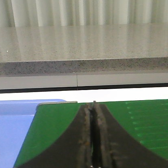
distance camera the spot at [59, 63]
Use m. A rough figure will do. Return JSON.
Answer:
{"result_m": 0.54}
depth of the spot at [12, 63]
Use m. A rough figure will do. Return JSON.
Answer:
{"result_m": 0.54}
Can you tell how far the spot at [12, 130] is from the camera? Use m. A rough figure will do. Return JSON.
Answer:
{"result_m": 0.42}
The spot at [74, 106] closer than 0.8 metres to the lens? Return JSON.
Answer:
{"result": true}
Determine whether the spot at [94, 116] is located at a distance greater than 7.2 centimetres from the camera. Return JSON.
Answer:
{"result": true}
